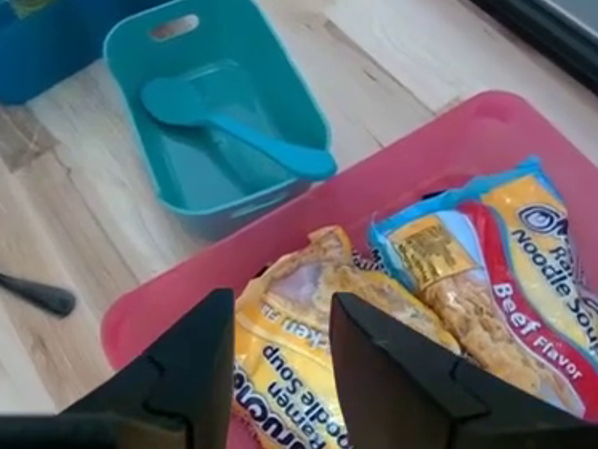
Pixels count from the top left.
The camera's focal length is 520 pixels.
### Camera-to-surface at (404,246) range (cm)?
around 27.9 cm

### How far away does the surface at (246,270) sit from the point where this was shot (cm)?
around 28.7 cm

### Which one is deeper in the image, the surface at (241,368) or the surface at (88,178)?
the surface at (88,178)

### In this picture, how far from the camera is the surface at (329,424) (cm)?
around 24.3 cm

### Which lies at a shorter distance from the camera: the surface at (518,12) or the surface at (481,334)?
the surface at (481,334)

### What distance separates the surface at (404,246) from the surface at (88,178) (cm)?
around 21.4 cm

